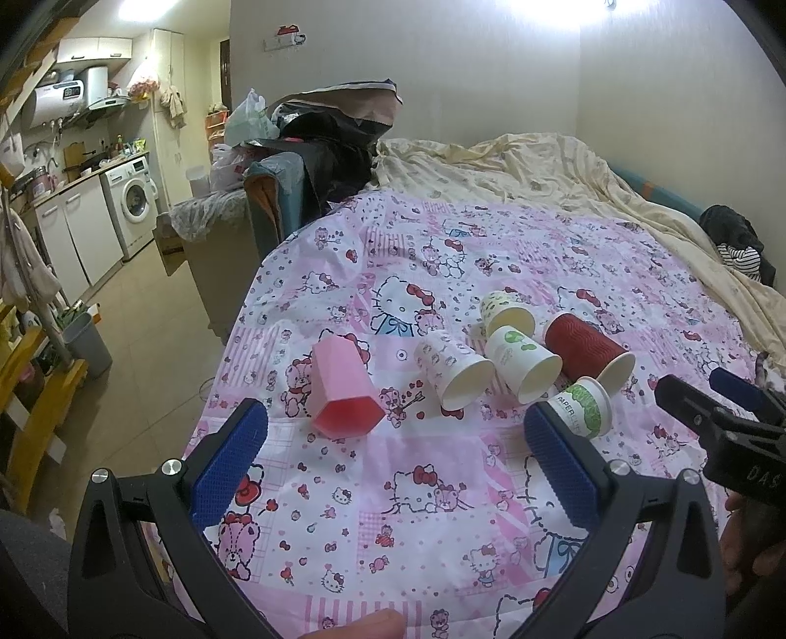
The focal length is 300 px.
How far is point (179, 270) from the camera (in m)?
1.57
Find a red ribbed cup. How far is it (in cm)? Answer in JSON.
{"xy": [587, 352], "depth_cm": 31.7}
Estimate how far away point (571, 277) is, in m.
0.55
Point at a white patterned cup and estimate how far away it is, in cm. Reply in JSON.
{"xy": [452, 373], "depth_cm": 28.5}
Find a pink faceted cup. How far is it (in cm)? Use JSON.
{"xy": [343, 388], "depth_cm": 25.8}
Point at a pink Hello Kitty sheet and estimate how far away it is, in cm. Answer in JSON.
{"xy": [418, 491], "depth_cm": 24.2}
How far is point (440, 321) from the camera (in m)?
0.44
